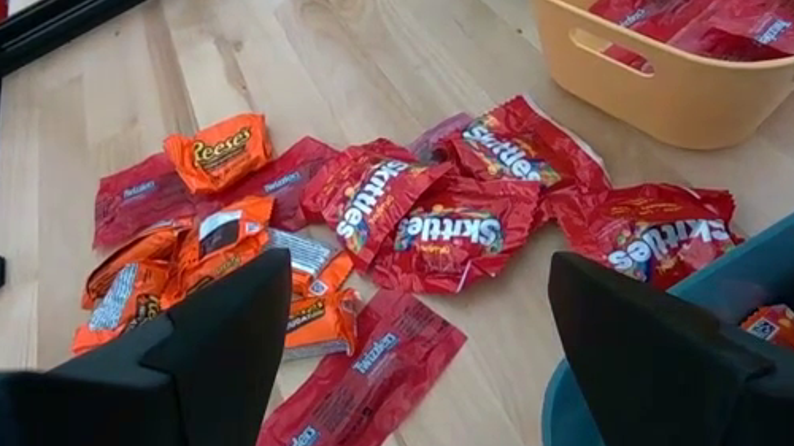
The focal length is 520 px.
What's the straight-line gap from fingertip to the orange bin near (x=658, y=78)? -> ~185 mm.
